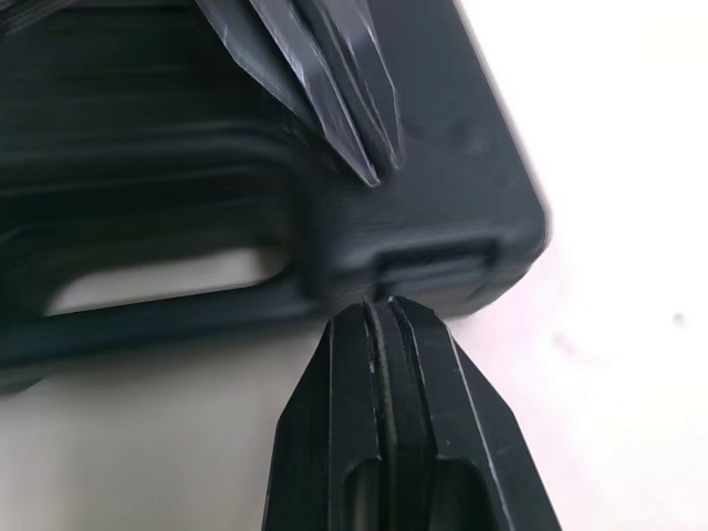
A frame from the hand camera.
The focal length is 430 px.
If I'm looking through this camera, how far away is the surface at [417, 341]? 0.070 m
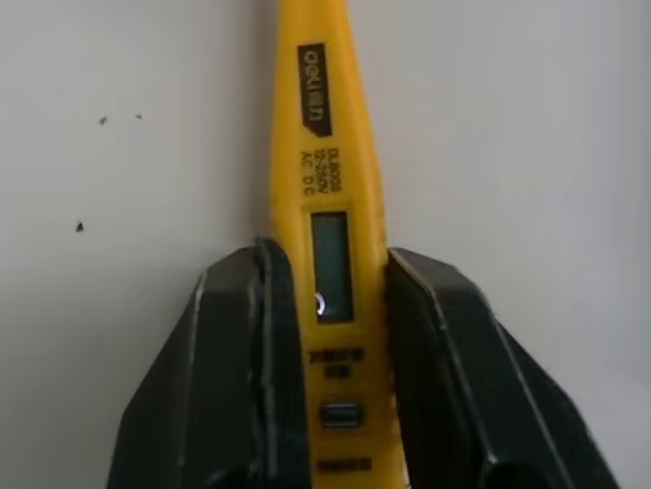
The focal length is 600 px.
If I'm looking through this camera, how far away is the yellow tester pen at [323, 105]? 0.095 m
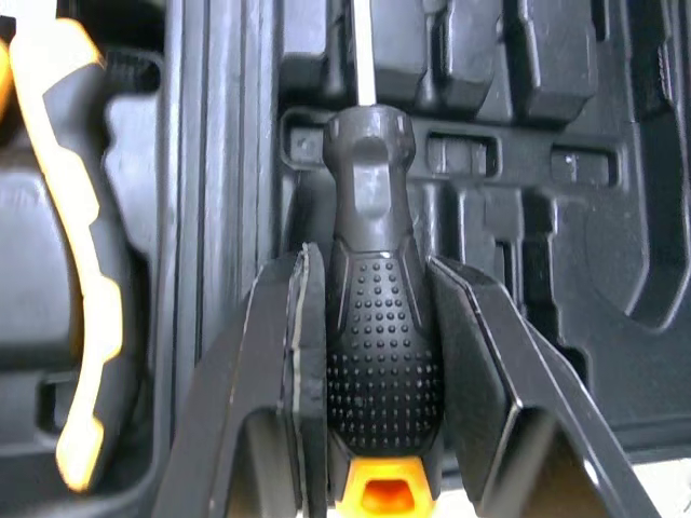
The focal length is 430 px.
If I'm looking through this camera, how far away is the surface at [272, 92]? 0.103 m
